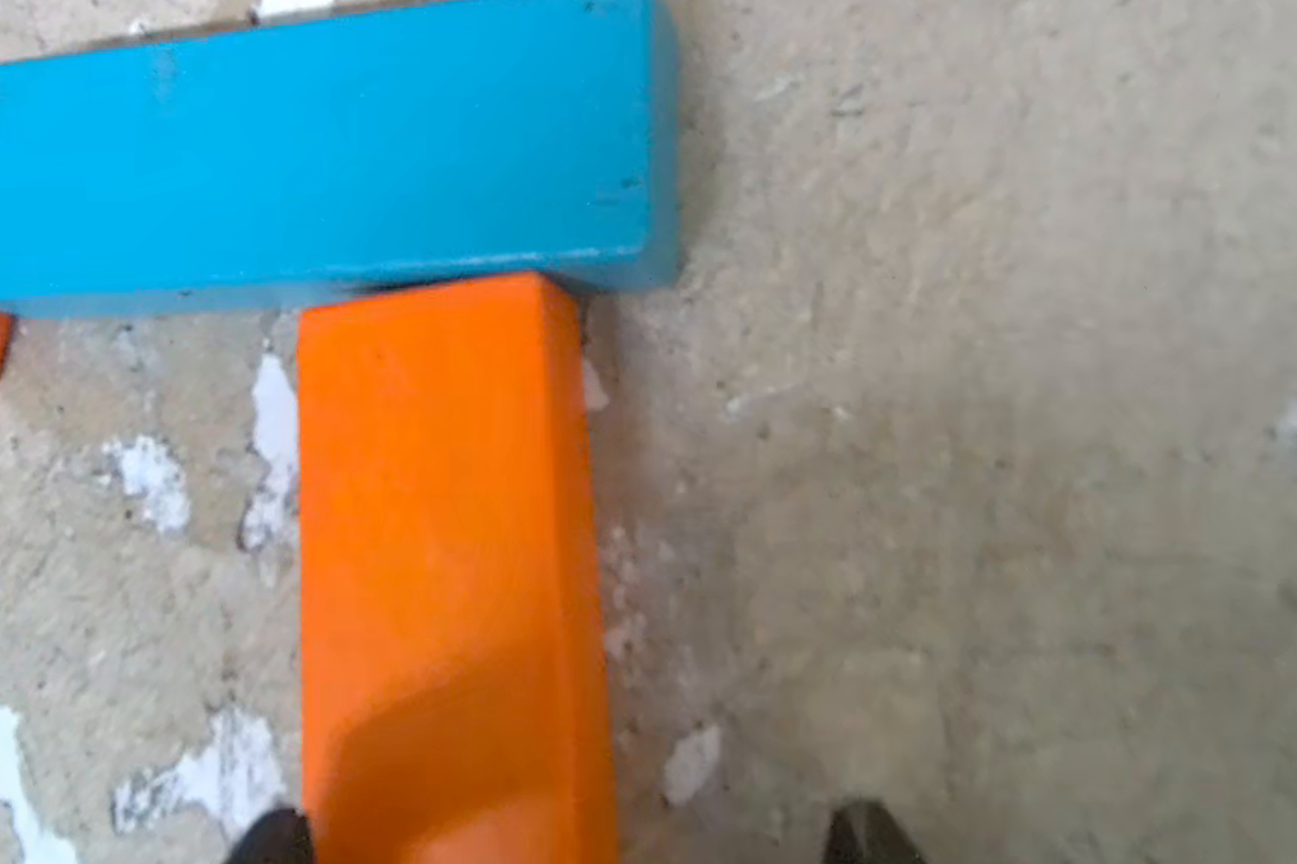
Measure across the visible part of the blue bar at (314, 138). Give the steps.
True span ≈ 3.1 cm
Edges: (309, 20), (323, 303)
Span in the image = √((323 - 309)² + (303 - 20)²) = 283 px
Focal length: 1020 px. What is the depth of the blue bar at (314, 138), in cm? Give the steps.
Distance = focal length × true span / span in the image = 1020 × 3.1 / 283 = 11.2 cm
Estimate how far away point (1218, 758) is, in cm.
9.2
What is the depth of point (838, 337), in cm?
10.9
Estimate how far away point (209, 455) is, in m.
0.129
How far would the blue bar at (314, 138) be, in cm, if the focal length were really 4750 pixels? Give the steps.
Distance = focal length × true span / span in the image = 4750 × 3.1 / 283 = 52.0 cm
